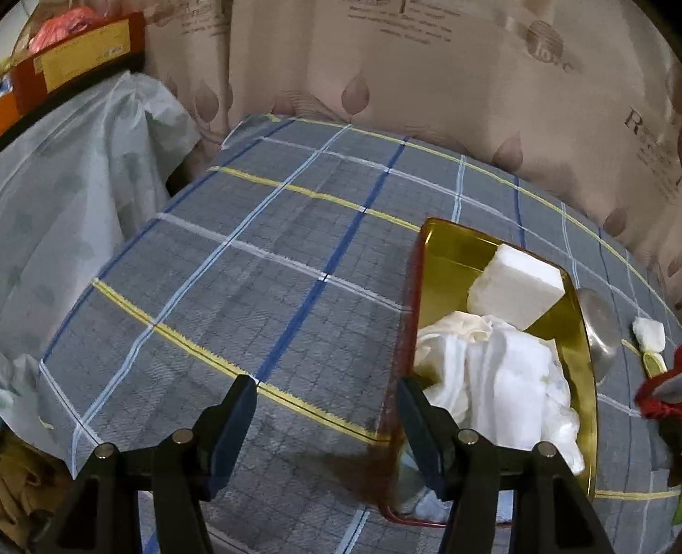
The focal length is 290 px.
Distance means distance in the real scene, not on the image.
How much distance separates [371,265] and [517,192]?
1.096ft

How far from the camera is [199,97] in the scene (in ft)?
1.346

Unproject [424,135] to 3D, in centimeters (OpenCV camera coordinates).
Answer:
(15.1, -25.4, 45.1)

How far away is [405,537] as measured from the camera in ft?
0.404

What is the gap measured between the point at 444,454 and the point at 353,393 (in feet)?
0.418

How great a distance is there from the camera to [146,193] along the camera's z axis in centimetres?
59.8

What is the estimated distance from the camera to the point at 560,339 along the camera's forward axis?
8.60 inches

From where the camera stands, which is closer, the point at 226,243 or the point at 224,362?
the point at 224,362

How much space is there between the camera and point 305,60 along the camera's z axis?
1.354 ft

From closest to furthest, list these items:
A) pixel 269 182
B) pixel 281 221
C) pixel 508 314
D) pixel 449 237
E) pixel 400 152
1. pixel 508 314
2. pixel 449 237
3. pixel 281 221
4. pixel 269 182
5. pixel 400 152

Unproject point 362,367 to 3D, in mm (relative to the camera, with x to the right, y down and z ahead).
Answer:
(16, 66, 200)

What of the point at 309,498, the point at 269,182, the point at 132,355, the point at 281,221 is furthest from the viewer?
the point at 269,182

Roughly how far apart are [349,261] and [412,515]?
0.211m

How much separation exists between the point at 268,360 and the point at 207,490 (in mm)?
142

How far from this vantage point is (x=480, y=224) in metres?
0.331

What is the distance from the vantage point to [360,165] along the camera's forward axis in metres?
0.381

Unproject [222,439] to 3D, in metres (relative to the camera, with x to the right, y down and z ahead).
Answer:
(-0.035, 0.048, 0.069)

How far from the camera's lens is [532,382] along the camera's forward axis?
0.136 m

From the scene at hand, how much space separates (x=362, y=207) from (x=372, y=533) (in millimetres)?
308

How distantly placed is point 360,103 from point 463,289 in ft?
1.277

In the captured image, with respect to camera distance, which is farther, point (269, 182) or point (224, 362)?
point (269, 182)

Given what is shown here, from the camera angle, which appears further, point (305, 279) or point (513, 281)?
point (305, 279)

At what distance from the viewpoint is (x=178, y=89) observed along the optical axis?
500 mm
